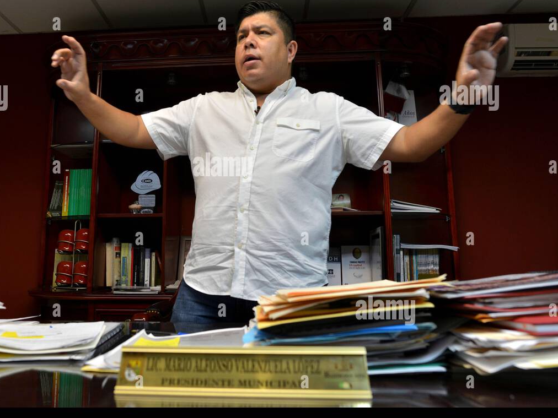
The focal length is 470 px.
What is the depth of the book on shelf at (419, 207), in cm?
298.6
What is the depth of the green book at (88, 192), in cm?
326.4
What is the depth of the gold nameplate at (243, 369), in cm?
53.1
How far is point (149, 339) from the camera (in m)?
0.738
